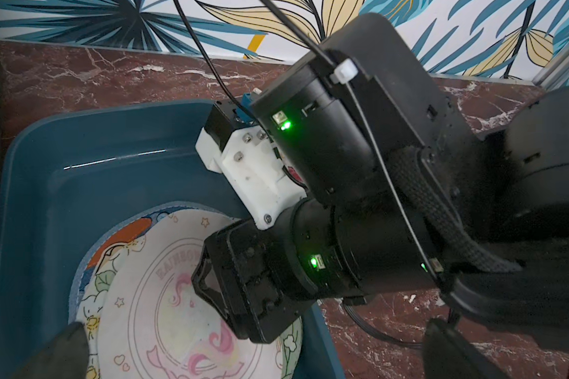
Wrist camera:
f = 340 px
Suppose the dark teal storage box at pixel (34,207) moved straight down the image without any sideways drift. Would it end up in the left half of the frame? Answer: Yes.
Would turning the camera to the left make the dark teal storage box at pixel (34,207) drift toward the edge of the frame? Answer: No.
